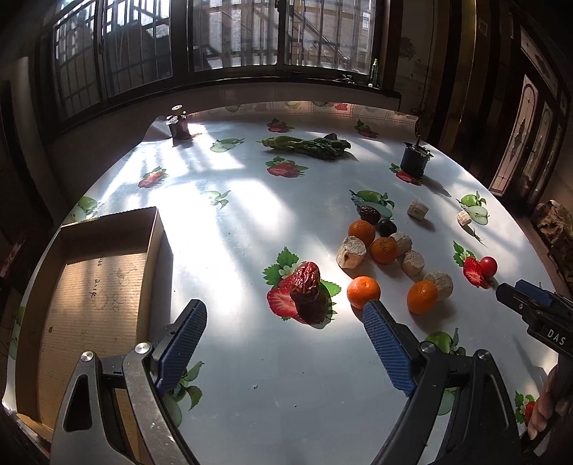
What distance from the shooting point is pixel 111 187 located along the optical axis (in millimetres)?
350

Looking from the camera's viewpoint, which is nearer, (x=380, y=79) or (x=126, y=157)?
(x=126, y=157)

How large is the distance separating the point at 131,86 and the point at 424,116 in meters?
2.073

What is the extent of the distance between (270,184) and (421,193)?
0.943 feet

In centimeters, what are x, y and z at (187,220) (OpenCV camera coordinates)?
(-13.7, -2.9, 28.5)

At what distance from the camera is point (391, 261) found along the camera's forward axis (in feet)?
0.763

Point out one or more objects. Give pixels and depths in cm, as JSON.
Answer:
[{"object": "wrinkly dark red date", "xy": [304, 282], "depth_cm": 19.5}]

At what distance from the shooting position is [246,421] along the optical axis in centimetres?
12.6

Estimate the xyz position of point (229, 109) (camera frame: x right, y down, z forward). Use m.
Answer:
(-0.171, -0.401, 0.574)

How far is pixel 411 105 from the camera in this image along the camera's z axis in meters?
1.087

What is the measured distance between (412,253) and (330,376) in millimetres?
170

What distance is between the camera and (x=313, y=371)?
0.523 feet

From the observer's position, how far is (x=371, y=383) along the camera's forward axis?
0.488 ft

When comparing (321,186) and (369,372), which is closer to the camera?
(369,372)

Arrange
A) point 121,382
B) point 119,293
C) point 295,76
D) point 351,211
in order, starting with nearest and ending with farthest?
point 121,382
point 119,293
point 351,211
point 295,76

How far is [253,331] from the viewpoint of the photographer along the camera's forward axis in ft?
0.604

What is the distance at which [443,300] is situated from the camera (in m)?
0.203

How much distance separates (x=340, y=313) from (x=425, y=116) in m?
1.583
